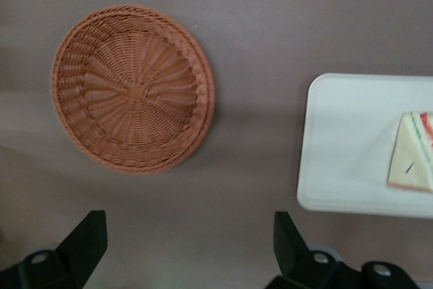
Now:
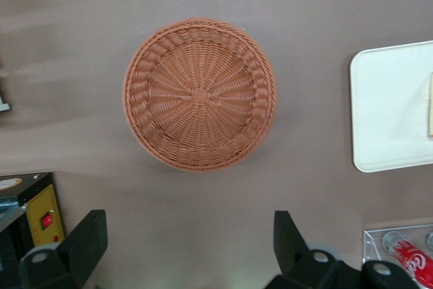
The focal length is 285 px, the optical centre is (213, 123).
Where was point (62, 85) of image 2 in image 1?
[0, 53]
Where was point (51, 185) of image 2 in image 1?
out of view
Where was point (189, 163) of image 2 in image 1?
[112, 161]
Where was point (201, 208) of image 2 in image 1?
[128, 209]
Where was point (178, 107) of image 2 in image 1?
[114, 99]
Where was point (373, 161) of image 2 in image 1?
[319, 197]
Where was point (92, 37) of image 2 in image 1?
[35, 7]
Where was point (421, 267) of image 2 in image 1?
out of view
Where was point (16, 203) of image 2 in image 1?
out of view
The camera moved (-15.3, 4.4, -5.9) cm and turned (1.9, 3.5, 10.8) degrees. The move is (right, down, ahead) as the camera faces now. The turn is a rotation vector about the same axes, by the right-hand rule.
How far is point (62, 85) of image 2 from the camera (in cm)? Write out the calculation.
In image 1: (0, 53)
Lens distortion: small
With the camera's turn undone = (0, 53) rotated by (-1.9, -3.5, -10.8) degrees = (-36, 104)
Parallax in x = -36 - 62 = -98 px
Pixels from centre = -36 - 213 = -249 px
Depth = (focal length * move right - pixels from centre * move ahead) / parallax = (285 * (-15.3) - (-249) * (-5.9)) / (-98) = (-4360.5 - 1469.1) / (-98) = -5829.6 / (-98) = 59.5 cm
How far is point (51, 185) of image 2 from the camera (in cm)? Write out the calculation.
In image 1: out of view, so can't triangulate
Depth ~ 61.4 cm
